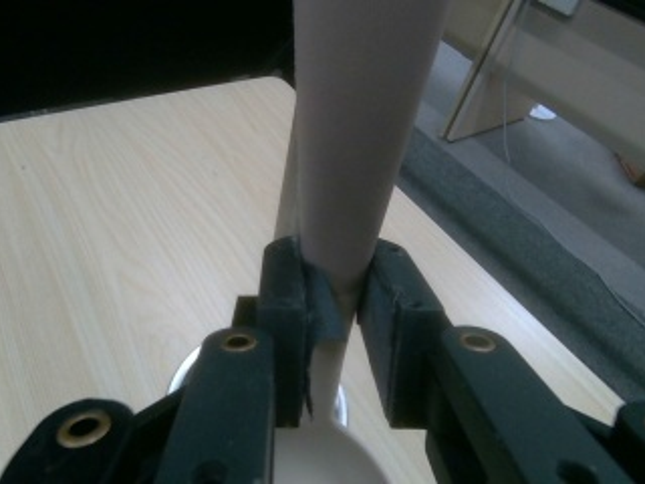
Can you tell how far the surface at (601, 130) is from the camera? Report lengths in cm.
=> It's roughly 167.4 cm from the lens.
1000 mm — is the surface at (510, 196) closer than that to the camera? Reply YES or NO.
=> NO
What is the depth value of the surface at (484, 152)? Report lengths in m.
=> 2.207 m or so.
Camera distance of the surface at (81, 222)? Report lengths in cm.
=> It's about 44.4 cm away.
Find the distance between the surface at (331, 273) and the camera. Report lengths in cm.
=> Maybe 9.1 cm.
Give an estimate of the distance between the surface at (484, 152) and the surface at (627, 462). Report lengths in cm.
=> The distance is about 232.3 cm.
